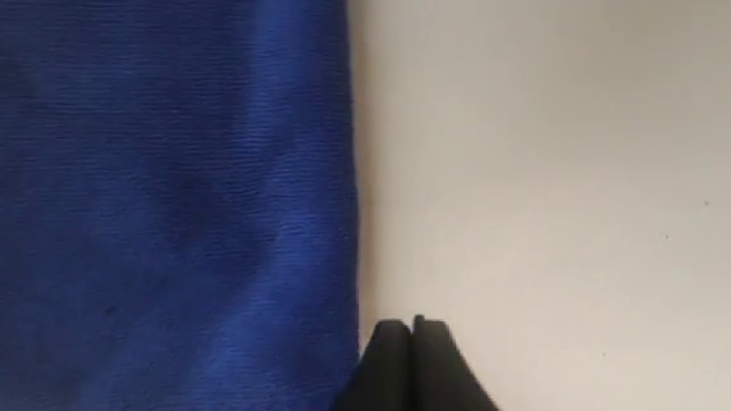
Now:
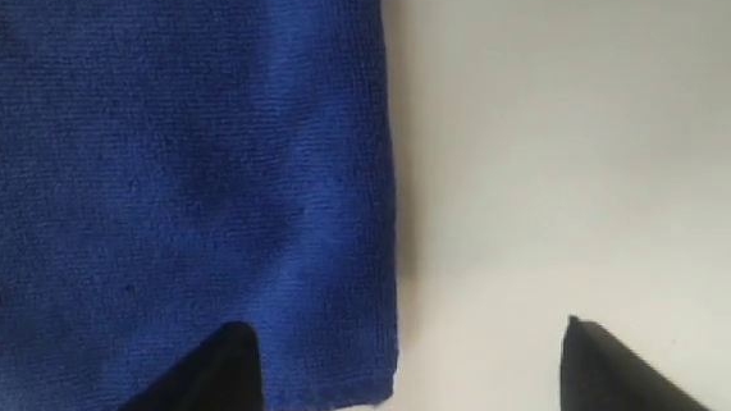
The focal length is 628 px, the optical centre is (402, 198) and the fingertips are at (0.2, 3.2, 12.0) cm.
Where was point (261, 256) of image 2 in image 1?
[236, 279]
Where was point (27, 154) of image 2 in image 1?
[25, 185]
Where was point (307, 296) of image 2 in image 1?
[278, 314]
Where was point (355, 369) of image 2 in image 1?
[321, 381]
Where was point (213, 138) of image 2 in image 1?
[197, 172]
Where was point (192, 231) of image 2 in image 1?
[173, 255]
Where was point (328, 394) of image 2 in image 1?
[296, 405]
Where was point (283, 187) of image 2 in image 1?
[259, 215]
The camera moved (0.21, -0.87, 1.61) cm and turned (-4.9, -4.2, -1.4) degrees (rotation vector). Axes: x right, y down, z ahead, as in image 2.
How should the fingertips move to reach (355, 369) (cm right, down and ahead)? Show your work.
Match in image 1: (321, 381)
Lens distortion: small
Without the rotation = (321, 381) rotated by (4.9, 4.2, 1.4) degrees = (365, 322)
Shift in y = 322 - 369 = -47 px
Pixels from centre = 322 - 198 = 124 px
Depth = (focal length * move down - pixels from centre * move ahead) / shift = (628 * (-0.87) - 124 * 1.61) / (-47) = (-546.36 - 199.64) / (-47) = -746 / (-47) = 15.9 cm
Right of the camera = (x - centre x) * depth / focal length = (355 - 402) * 15.9 / 628 = -1.2 cm
Down from the camera = (y - centre y) * depth / focal length = (369 - 198) * 15.9 / 628 = 4.3 cm
Offset = (right, down, depth) - fingertips = (-1.2, 4.3, 15.9) - (0.2, 3.2, 12.0) = (-1.4, 1.1, 3.9) cm
Between the fingers? no
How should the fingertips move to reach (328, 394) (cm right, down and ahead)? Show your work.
Match in image 1: (296, 405)
Lens distortion: small
Without the rotation = (296, 405) rotated by (4.9, 4.2, 1.4) degrees = (341, 343)
Shift in y = 343 - 394 = -51 px
Pixels from centre = 343 - 198 = 145 px
Depth = (focal length * move down - pixels from centre * move ahead) / shift = (628 * (-0.87) - 145 * 1.61) / (-51) = (-546.36 - 233.45) / (-51) = -779.81 / (-51) = 15.3 cm
Right of the camera = (x - centre x) * depth / focal length = (328 - 402) * 15.3 / 628 = -1.8 cm
Down from the camera = (y - centre y) * depth / focal length = (394 - 198) * 15.3 / 628 = 4.8 cm
Offset = (right, down, depth) - fingertips = (-1.8, 4.8, 15.3) - (0.2, 3.2, 12.0) = (-2.0, 1.6, 3.3) cm
Between the fingers? no
